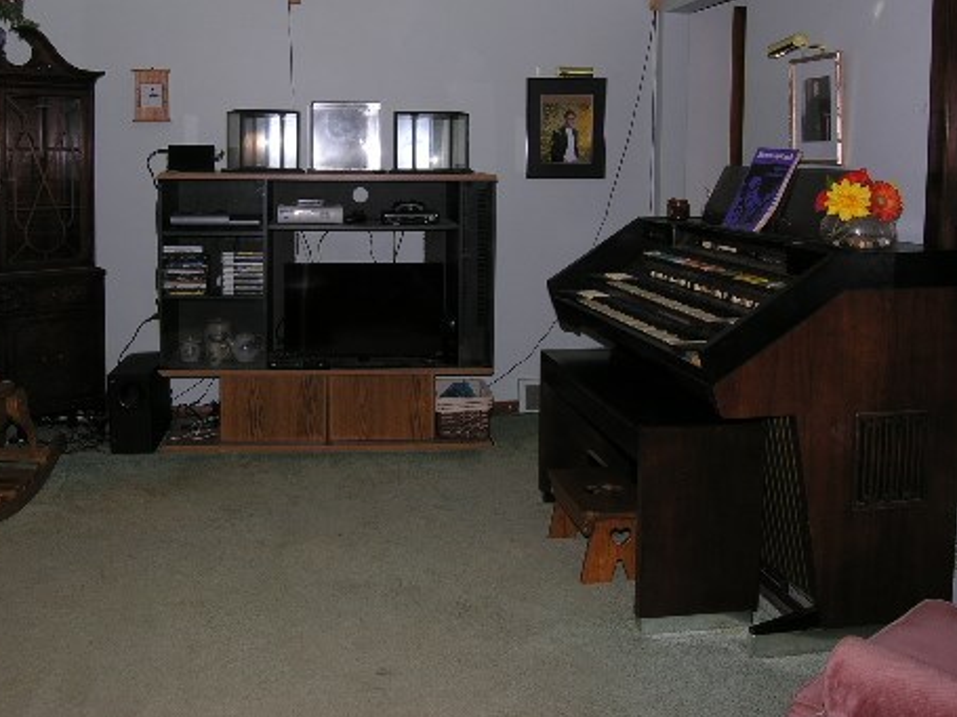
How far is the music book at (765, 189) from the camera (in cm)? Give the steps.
Edges: (780, 148), (740, 231)
Actual size ≈ 32.1 cm
Size in the image = sqrt((780 - 740)^2 + (231 - 148)^2) = 92 px
Focal length ≈ 930 px
Distance from the camera = focal length * actual size / size in the image = 930 * 32.1 / 92 = 324.5 cm
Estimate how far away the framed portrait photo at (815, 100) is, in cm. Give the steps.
Edges: (816, 49), (815, 163)
Actual size ≈ 40.5 cm
Size in the image = sqrt((816 - 815)^2 + (163 - 49)^2) = 114 px
Distance from the camera = focal length * actual size / size in the image = 930 * 40.5 / 114 = 330.4 cm
